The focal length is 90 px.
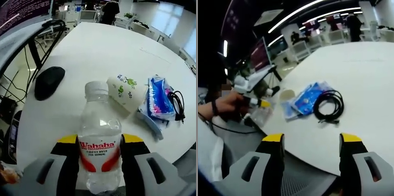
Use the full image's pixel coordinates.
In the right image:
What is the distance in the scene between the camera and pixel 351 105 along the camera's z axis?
23.3 centimetres

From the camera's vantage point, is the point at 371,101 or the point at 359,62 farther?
the point at 359,62

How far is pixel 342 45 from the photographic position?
75.0 centimetres

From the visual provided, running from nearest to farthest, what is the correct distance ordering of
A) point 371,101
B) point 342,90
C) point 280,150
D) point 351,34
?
point 280,150
point 371,101
point 342,90
point 351,34

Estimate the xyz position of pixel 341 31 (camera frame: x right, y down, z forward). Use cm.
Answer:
(114.7, -182.5, 160.2)

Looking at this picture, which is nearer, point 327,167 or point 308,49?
point 327,167

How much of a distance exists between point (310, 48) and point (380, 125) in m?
3.128

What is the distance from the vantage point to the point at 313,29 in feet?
9.012

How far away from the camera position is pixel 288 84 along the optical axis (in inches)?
22.79

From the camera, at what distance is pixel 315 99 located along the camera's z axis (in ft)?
1.050

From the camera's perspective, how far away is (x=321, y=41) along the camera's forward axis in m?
2.687

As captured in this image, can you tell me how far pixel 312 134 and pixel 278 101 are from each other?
28.8 cm

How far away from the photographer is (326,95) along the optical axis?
0.296m

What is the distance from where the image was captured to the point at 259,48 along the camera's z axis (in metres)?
0.560

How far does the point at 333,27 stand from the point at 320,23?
1.374 metres

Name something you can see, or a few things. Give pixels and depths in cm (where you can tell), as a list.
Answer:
- cup [286, 94]: 40.0 cm
- table [378, 69]: 25.6 cm
- coiled cable [329, 105]
- blue pack [305, 98]: 33.1 cm

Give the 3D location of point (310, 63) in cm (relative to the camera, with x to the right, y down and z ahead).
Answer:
(11.5, -29.8, 69.9)

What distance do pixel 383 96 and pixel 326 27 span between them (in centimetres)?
385.9
